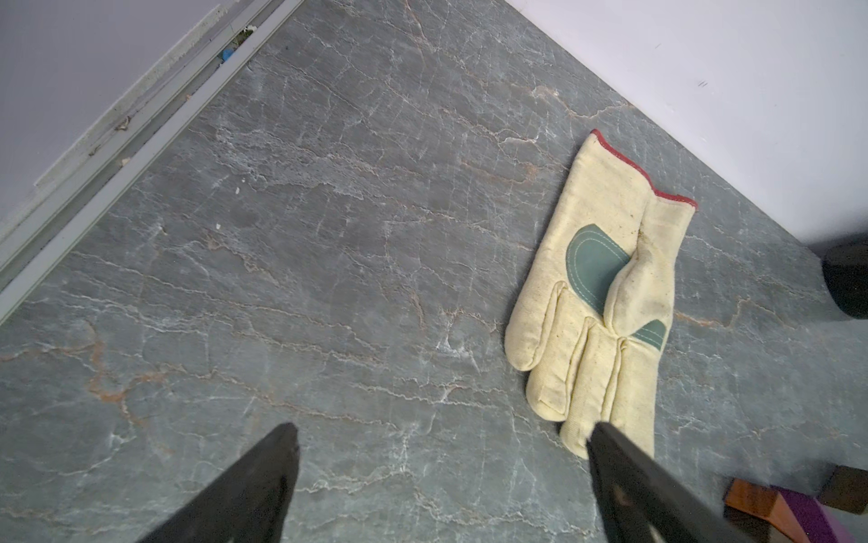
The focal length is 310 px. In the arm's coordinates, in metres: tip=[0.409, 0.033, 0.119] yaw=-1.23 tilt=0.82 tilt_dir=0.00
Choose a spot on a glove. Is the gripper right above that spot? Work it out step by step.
Glove: pixel (589, 325)
Spot straight below the gripper: (381, 403)
Gap right in the image ≈ 0.157 m
Gap up in the image ≈ 0.050 m
Image right, in the arm's axes = (cos(yaw), sin(yaw)) = (cos(-1.23), sin(-1.23)) = (0.334, -0.942)
Image up, in the arm's axes = (-sin(yaw), cos(yaw)) = (0.942, 0.334)
Move = gap right · image right + gap up · image up = 0.157 · (0.334, -0.942) + 0.050 · (0.942, 0.334) = (0.100, -0.131) m
Goal = tip + move = (0.409, 0.033) + (0.100, -0.131) = (0.509, -0.098) m
Distance to move = √(0.100² + (-0.131)²) = 0.165 m
Lined up (within 0.02 m)? 0.165 ≥ 0.02, so no
